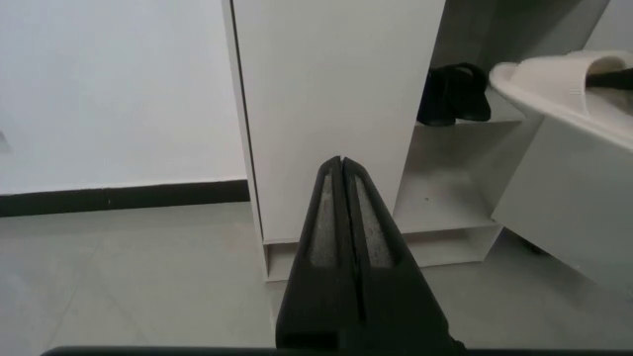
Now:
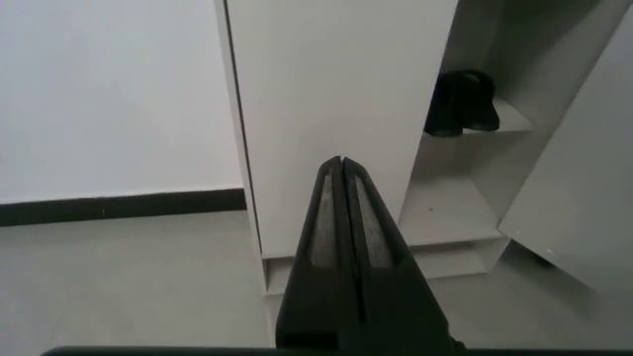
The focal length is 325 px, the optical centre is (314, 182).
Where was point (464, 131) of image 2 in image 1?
[457, 121]
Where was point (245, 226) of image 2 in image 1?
[248, 216]
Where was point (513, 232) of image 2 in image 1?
[506, 222]
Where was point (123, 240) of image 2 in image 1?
[128, 230]
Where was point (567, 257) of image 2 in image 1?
[555, 242]
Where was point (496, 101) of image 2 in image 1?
[488, 92]
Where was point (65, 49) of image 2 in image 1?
[73, 44]
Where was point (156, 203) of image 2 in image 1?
[160, 194]
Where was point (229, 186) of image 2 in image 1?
[233, 177]
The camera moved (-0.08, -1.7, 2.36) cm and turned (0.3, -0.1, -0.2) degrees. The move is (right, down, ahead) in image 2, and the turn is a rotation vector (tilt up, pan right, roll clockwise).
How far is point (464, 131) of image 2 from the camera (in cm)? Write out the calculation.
Match in image 1: (457, 121)
Lens distortion: small
Without the rotation = (457, 121) rotated by (-0.3, 0.1, 0.2) degrees = (458, 123)
Parallax in y = 123 - 131 = -8 px, too small to triangulate
Depth by eye ≈ 53.6 cm
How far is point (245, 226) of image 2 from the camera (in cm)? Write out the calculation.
Match in image 1: (248, 216)
Lens distortion: small
Without the rotation = (248, 216) rotated by (-0.3, 0.1, 0.2) degrees = (248, 217)
Parallax in y = 217 - 226 = -9 px, too small to triangulate
Depth by eye ≈ 80.3 cm
